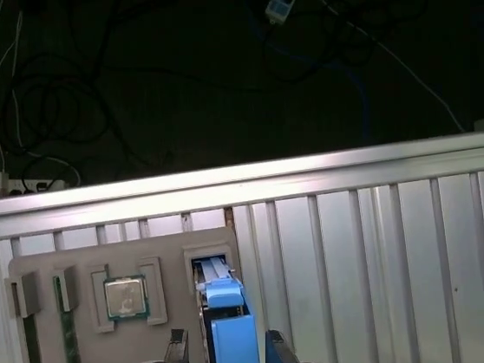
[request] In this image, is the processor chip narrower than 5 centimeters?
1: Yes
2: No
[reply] 1
